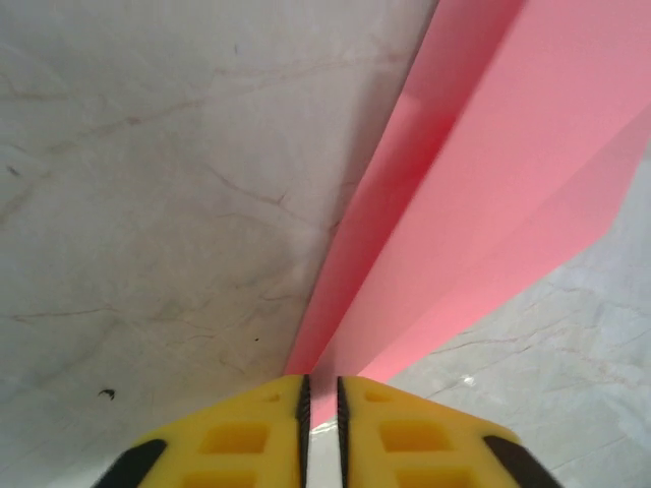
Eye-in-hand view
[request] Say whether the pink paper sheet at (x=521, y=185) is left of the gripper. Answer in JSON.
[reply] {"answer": false}
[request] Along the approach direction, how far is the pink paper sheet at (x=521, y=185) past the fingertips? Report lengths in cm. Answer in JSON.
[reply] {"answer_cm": 3.6}
